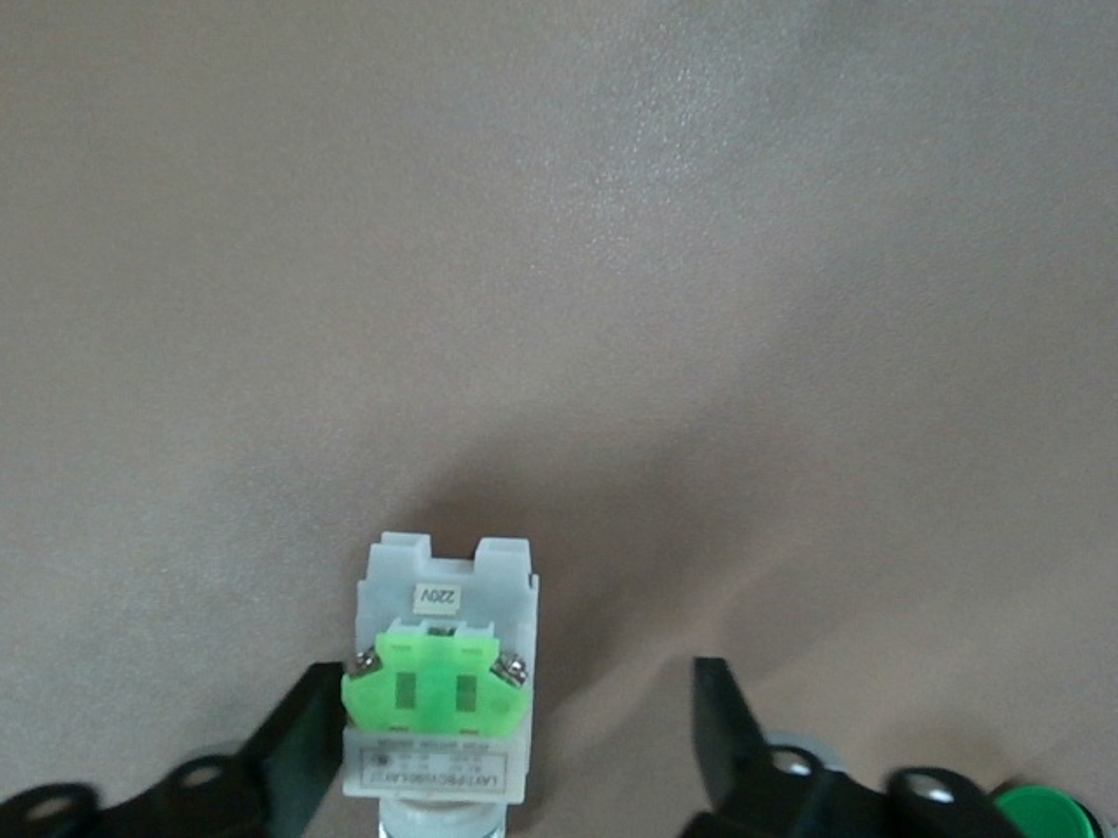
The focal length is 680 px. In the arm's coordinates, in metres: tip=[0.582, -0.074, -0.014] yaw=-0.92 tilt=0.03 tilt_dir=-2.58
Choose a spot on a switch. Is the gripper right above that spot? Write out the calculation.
Switch: at (437, 690)
Where the gripper would land: (521, 682)
Offset right in the image ≈ -0.014 m
Offset up in the image ≈ 0.015 m
Image right, in the arm's axes = (cos(yaw), sin(yaw)) = (cos(-0.92), sin(-0.92)) = (0.606, -0.796)
Image up, in the arm's axes = (-sin(yaw), cos(yaw)) = (0.796, 0.606)
Move = offset right * image right + offset up * image up = -0.014 * (0.606, -0.796) + 0.015 * (0.796, 0.606) = (0.003, 0.020) m
New position = tip + move = (0.582, -0.074) + (0.003, 0.020) = (0.585, -0.054) m
Length of the move = sqrt(0.003^2 + 0.020^2) = 0.02022 m
Lined up (within 0.02 m)? 0.02022 >= 0.02, so no
